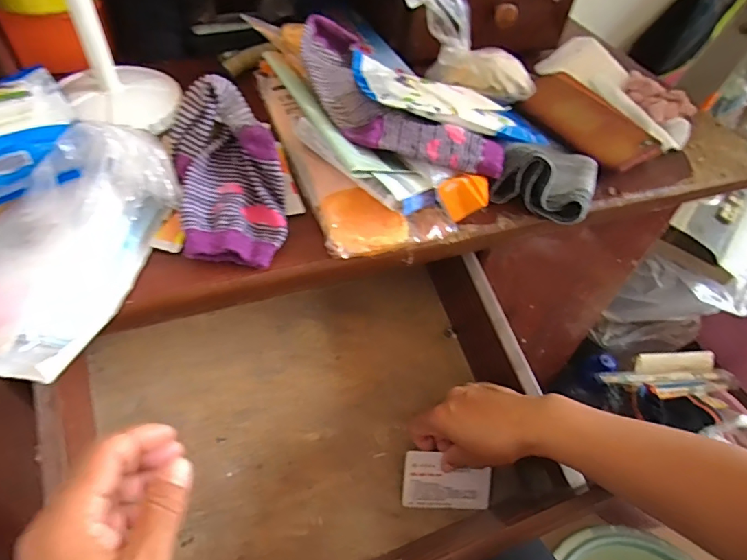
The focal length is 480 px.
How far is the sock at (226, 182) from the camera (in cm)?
35.2
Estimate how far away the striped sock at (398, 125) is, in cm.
40.9
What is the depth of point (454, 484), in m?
0.457
